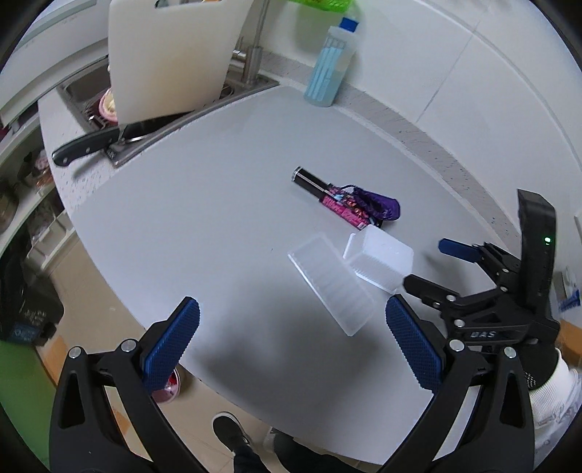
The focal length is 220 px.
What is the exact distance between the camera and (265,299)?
0.669ft

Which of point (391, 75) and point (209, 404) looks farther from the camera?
point (209, 404)

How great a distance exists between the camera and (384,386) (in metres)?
0.18

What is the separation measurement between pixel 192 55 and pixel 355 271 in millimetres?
400

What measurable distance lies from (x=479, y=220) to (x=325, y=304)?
473 mm

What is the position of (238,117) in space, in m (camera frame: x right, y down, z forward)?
(-0.088, -0.199, 0.332)

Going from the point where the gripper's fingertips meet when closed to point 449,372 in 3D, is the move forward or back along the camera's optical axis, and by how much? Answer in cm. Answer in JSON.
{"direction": "back", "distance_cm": 8.3}

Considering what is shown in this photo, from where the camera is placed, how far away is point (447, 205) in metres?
0.37

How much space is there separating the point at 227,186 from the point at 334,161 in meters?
0.17

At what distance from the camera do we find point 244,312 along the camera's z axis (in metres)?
0.19

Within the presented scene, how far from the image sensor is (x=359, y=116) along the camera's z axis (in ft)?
1.45

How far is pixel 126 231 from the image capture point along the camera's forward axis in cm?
19.6

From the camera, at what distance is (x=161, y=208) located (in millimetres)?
221

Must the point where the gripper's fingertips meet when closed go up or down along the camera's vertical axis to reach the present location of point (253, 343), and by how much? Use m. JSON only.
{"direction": "down", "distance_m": 0.061}

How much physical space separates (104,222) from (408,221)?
416mm

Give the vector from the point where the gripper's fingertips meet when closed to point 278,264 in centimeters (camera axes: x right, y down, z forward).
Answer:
(-1.1, -0.6, 9.5)

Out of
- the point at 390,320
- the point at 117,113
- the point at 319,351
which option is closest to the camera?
the point at 390,320

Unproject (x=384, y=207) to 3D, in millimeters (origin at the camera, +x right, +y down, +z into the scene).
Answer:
(108, -33, 239)

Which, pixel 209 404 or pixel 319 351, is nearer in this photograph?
pixel 319 351

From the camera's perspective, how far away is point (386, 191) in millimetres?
330

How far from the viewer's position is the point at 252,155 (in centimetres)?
29.2

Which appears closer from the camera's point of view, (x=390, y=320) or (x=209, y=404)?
(x=390, y=320)

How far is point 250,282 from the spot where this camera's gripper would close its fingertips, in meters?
0.09

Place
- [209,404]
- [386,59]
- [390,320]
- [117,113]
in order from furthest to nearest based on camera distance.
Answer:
1. [209,404]
2. [386,59]
3. [117,113]
4. [390,320]

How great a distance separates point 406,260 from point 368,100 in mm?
376

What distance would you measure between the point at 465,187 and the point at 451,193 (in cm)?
5.0

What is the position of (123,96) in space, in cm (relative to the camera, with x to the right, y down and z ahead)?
(-23.7, -19.8, 20.3)
